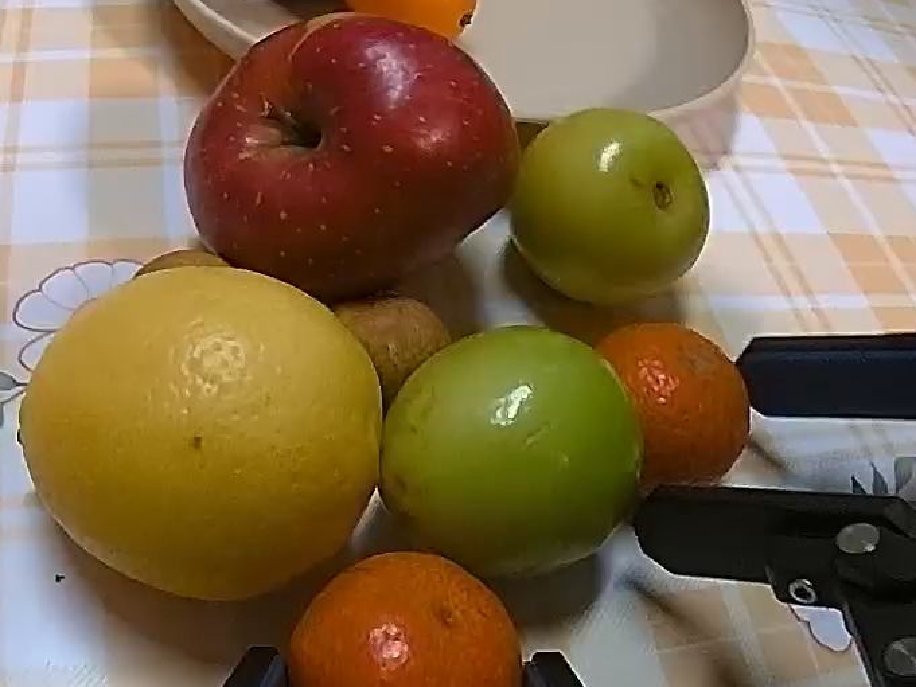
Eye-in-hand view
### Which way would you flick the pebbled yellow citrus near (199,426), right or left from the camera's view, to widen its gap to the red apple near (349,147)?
Left.

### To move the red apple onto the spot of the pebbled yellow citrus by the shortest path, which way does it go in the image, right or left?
Left.

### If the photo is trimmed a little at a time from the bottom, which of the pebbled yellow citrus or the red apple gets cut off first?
The pebbled yellow citrus.

